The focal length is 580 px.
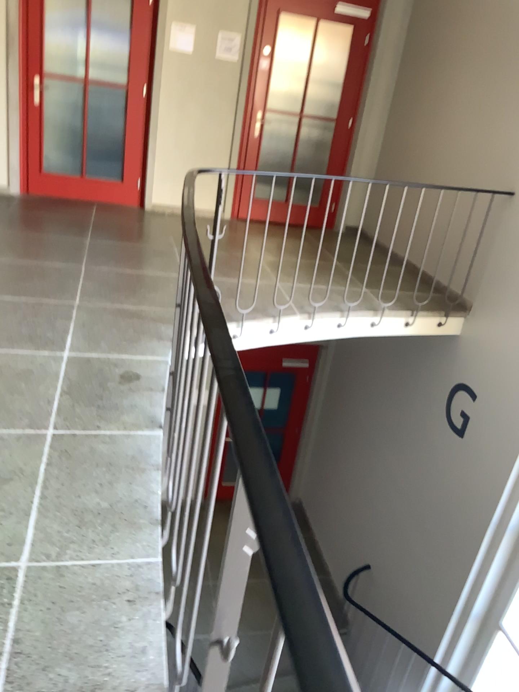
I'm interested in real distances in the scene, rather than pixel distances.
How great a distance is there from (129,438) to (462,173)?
11.4 ft

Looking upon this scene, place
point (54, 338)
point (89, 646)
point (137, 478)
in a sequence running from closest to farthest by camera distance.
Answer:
point (89, 646)
point (137, 478)
point (54, 338)

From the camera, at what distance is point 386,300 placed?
421cm

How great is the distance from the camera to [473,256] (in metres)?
4.40

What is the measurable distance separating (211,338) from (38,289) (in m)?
2.73

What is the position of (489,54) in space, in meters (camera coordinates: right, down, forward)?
(1.69, -2.15, 4.30)

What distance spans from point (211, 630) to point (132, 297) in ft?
9.52

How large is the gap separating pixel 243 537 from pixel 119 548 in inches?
42.8

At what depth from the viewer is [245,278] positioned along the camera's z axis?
14.3ft

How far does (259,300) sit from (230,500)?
326 cm

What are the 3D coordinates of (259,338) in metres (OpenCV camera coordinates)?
(-0.01, -0.04, 3.79)

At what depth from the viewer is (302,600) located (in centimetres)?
59

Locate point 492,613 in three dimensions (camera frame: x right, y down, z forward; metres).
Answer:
(1.70, 1.98, 4.26)

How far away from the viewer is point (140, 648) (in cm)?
148

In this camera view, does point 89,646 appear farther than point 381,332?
No

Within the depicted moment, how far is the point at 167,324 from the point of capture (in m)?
3.37

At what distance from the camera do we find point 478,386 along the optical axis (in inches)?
169

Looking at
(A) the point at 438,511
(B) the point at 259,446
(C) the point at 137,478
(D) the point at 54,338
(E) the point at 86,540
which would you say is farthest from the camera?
(A) the point at 438,511

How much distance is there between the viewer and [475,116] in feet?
14.5

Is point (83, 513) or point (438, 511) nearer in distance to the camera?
point (83, 513)

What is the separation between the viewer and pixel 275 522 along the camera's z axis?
0.63 metres

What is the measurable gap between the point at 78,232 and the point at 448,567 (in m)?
3.98
